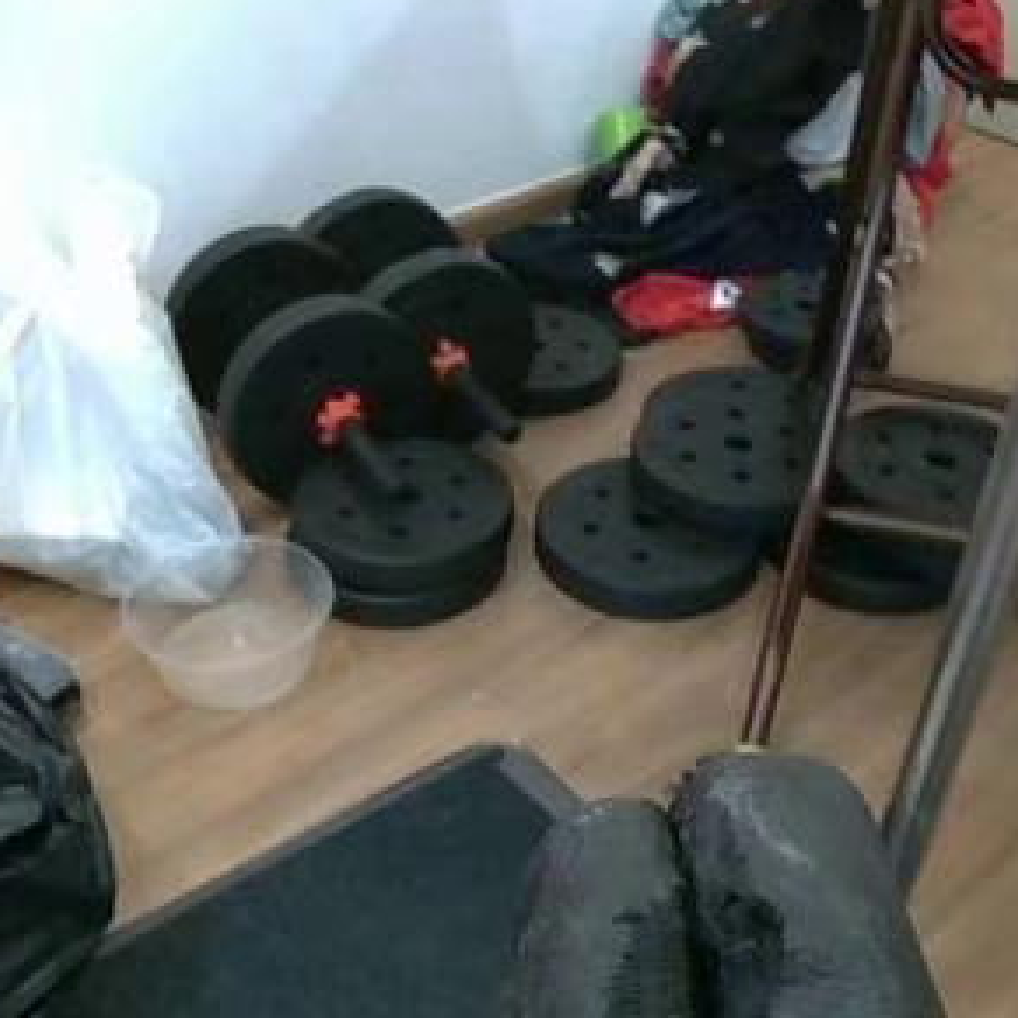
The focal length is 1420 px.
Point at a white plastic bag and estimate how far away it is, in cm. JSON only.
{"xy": [61, 460], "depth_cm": 116.5}
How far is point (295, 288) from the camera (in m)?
1.349
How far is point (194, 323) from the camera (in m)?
1.315
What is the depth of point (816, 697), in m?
1.188
